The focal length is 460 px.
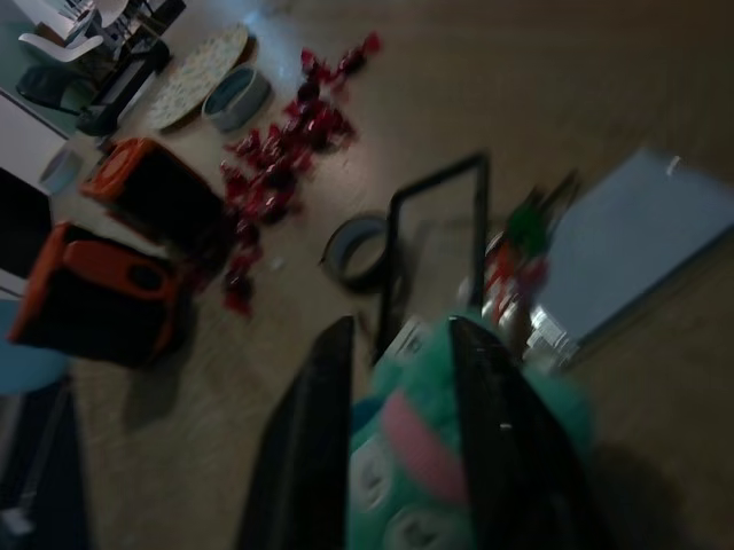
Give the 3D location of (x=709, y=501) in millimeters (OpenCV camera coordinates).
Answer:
(99, 65, 134)

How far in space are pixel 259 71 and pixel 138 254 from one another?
11.48 inches

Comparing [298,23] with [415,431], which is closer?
[415,431]

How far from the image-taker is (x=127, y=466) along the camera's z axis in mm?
295

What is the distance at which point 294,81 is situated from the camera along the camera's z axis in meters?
0.455

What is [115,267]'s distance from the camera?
0.311 metres

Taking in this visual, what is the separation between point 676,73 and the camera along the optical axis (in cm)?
21.3

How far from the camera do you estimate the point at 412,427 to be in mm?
144

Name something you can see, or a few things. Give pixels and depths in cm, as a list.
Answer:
- teal plush keychain (427, 390): 14.7 cm

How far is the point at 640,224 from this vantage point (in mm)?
187

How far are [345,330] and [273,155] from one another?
30.9 centimetres

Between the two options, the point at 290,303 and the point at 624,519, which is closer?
the point at 624,519

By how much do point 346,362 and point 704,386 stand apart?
12.8 cm

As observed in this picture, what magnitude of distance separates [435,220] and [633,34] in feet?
0.467

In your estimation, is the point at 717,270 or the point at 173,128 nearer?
the point at 717,270

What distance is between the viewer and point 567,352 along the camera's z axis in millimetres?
177

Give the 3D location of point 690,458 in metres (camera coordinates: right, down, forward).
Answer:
(0.099, 0.056, 0.141)

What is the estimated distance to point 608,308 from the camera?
17.7 cm
